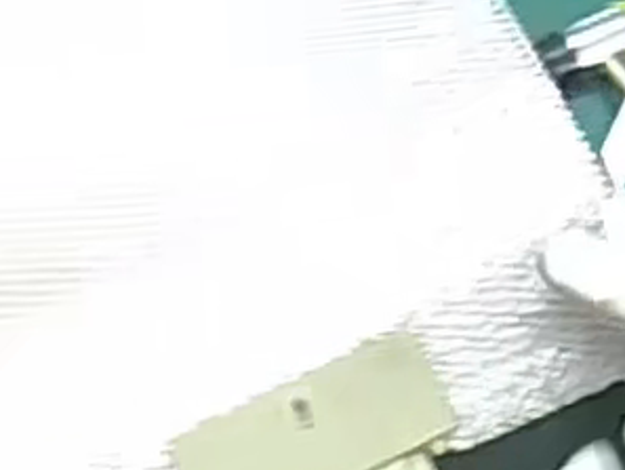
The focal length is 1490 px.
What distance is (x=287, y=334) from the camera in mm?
518

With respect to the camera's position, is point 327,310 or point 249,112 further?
point 249,112

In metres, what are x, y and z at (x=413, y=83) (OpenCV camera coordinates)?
(0.037, -0.057, 0.561)

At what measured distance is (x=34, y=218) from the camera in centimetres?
56.5

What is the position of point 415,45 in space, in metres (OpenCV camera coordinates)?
(0.039, -0.072, 0.571)

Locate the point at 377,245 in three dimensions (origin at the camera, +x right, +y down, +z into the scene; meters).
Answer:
(0.023, 0.004, 0.529)

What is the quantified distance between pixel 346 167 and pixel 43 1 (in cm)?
16.3

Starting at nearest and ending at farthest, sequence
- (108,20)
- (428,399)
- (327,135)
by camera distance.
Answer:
1. (428,399)
2. (327,135)
3. (108,20)

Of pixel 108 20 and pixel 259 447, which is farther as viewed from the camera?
pixel 108 20

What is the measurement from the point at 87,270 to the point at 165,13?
124mm

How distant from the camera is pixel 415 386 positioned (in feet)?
1.61

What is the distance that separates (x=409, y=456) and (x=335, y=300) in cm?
6.5

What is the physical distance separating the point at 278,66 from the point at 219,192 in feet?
0.20

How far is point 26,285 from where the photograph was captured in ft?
1.80

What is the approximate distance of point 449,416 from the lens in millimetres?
485

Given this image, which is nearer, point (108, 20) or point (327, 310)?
point (327, 310)

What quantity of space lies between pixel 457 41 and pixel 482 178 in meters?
0.06

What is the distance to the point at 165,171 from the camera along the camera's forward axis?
1.868ft

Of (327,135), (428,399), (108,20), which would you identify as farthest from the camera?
(108,20)

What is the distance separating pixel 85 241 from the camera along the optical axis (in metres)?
0.56

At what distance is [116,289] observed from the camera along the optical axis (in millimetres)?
544

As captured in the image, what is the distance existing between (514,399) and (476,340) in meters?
0.02

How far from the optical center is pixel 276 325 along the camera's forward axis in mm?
521
